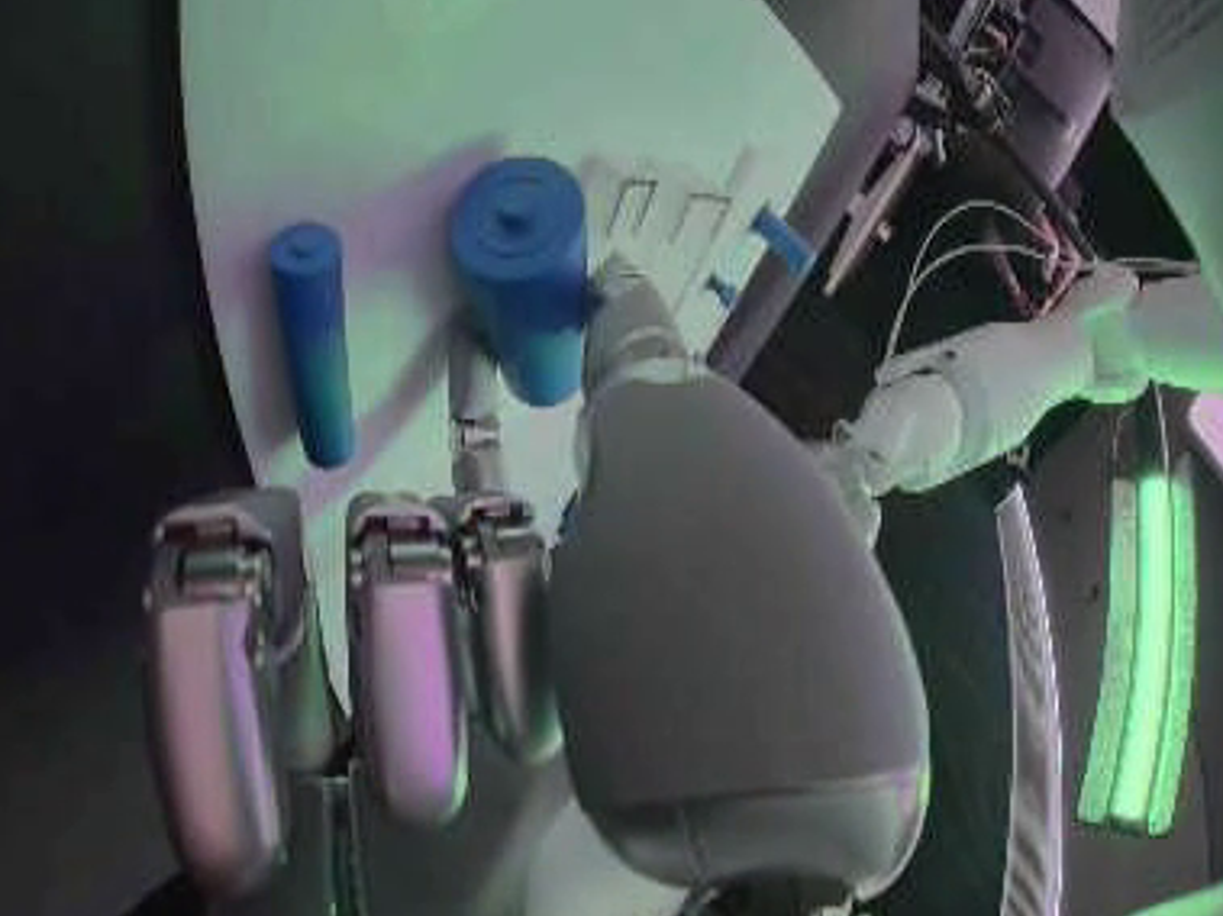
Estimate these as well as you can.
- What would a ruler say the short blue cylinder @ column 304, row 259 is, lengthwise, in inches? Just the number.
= 1.8
